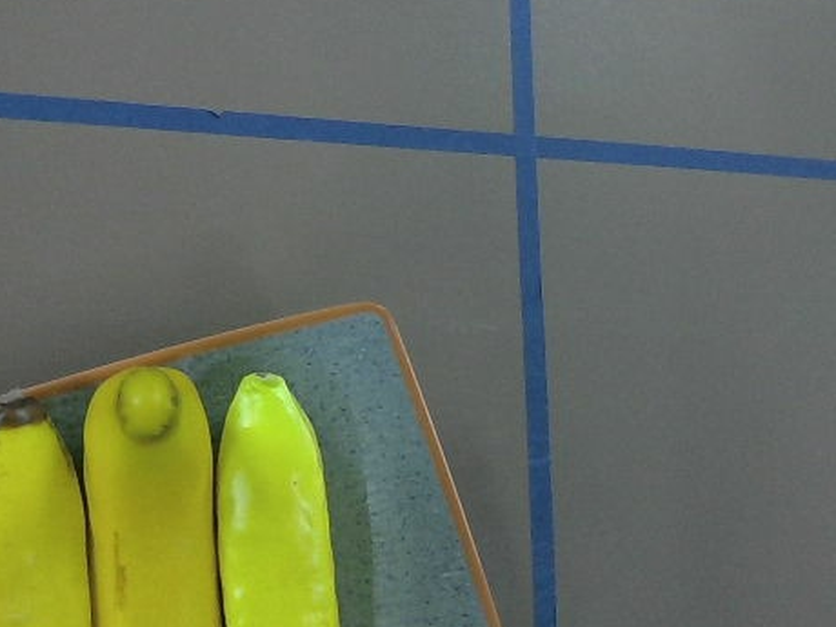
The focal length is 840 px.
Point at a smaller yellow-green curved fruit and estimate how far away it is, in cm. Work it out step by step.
Pixel: (277, 564)
Endpoints: (221, 557), (331, 548)
Size in pixels = √((331 - 221)² + (557 - 548)²) = 110 px
Actual size ≈ 3.3 cm
Depth = focal length × actual size / size in pixels = 840 × 3.3 / 110 = 25.2 cm
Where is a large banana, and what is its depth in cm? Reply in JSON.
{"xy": [13, 573], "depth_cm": 22.9}
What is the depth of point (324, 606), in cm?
25.9
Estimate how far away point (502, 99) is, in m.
0.375
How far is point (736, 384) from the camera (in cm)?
38.6
